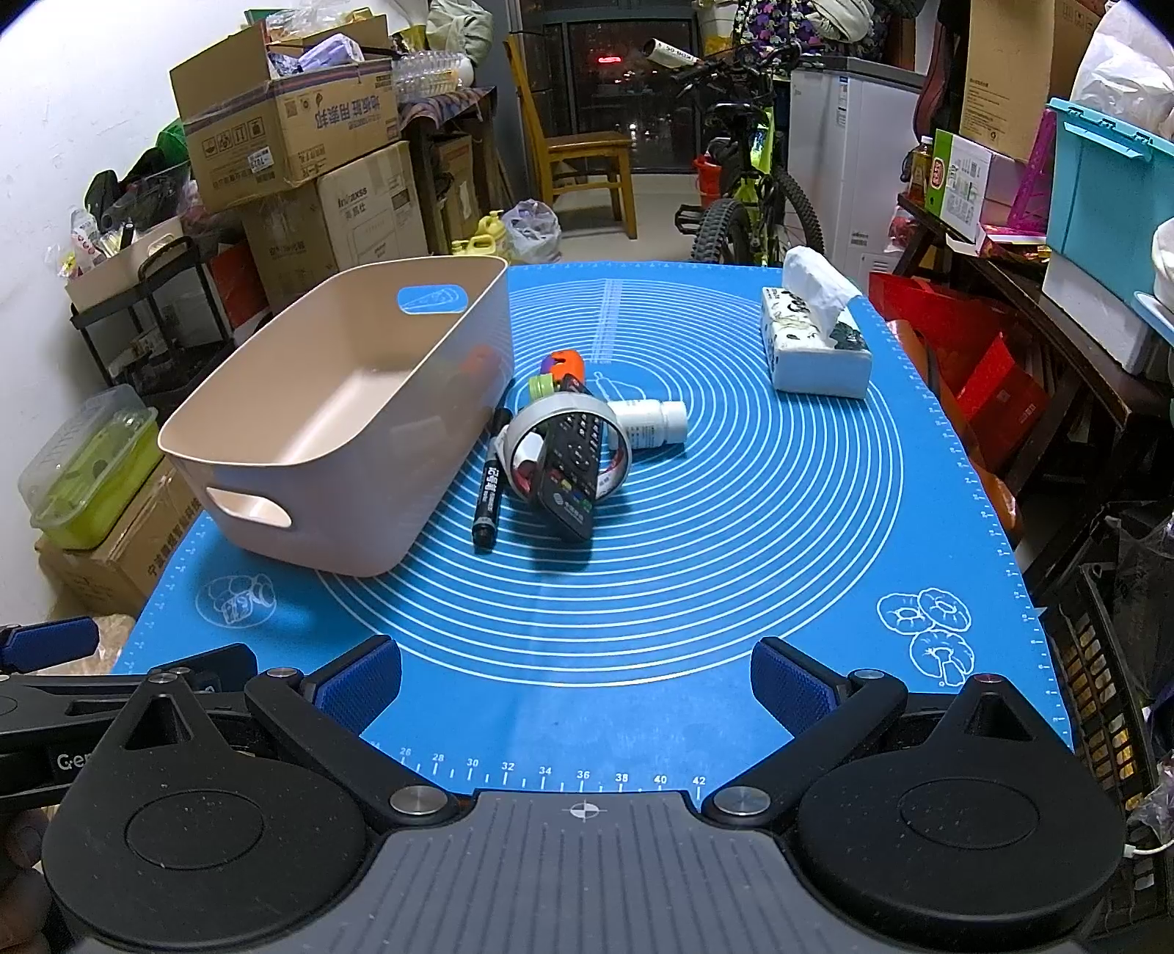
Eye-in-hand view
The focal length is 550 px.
(1) If the column index for the black remote were accidentally copied from the tissue pack, would it be too large or too small, with columns numbered left to right?
Solution: Too large.
(2) Nudging the tissue pack so it sits further from the image's vertical centre line means moving it which way, right or left?
Solution: Right.
(3) To hold on to the empty beige bin at (345,412) with a single half-width crop, which side should I cut away, right or left?
Solution: Right.
